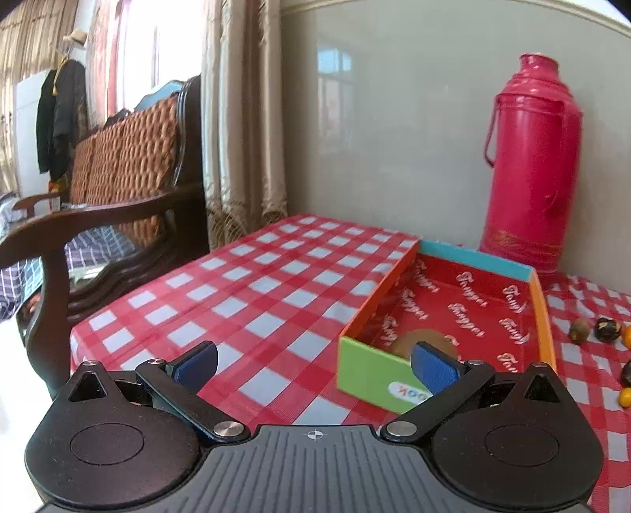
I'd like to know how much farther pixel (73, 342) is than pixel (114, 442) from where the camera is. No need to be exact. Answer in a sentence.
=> Seen from the camera, pixel (73, 342) lies further off than pixel (114, 442) by about 212 millimeters.
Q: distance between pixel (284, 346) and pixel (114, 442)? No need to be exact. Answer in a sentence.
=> Pixel (284, 346) and pixel (114, 442) sit about 228 millimeters from each other.
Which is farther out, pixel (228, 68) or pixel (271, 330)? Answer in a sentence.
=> Of pixel (228, 68) and pixel (271, 330), the one sitting further away is pixel (228, 68).
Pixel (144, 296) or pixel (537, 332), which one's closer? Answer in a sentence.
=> Checking pixel (537, 332) against pixel (144, 296), the one with less depth is pixel (537, 332).
